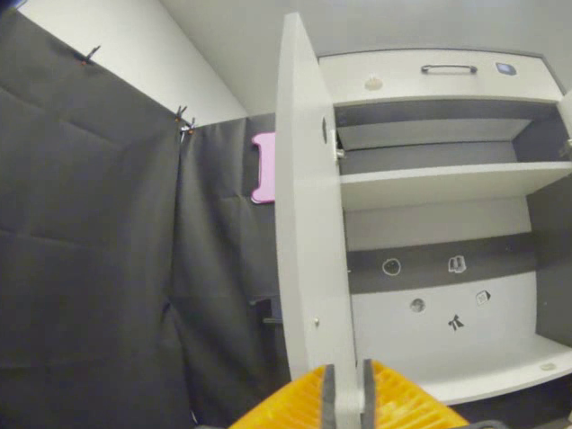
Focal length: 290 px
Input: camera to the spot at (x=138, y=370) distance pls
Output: about 82.4 cm
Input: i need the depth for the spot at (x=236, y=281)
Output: about 88.9 cm
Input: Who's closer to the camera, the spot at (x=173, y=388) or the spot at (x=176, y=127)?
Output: the spot at (x=173, y=388)
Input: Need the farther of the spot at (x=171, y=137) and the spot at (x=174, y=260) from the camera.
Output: the spot at (x=171, y=137)
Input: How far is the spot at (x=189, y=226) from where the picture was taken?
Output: about 99.4 cm
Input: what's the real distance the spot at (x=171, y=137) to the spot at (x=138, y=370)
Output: about 110.8 cm
